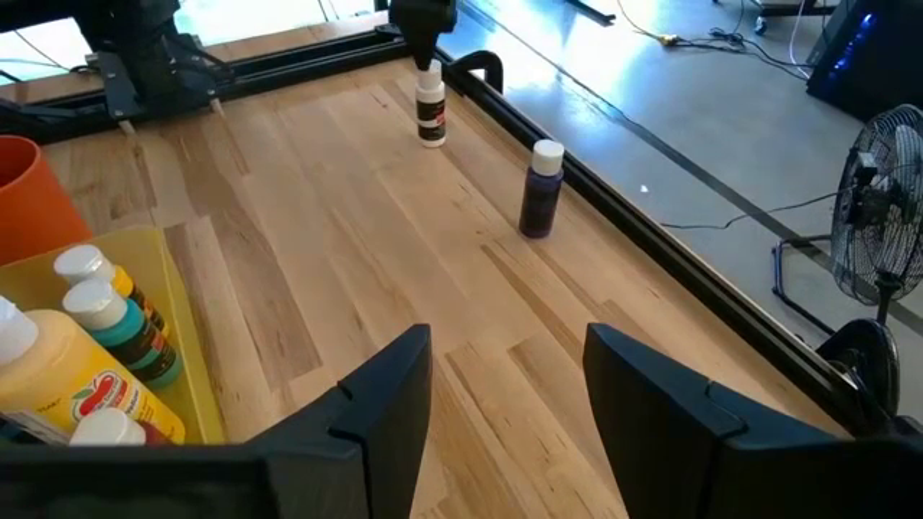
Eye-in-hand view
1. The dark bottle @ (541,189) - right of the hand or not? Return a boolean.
true
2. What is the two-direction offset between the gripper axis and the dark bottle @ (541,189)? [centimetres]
5.4 cm to the right; 3.6 cm down
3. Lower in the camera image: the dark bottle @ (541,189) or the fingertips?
the fingertips
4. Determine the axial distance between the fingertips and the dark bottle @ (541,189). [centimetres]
~33.3 cm
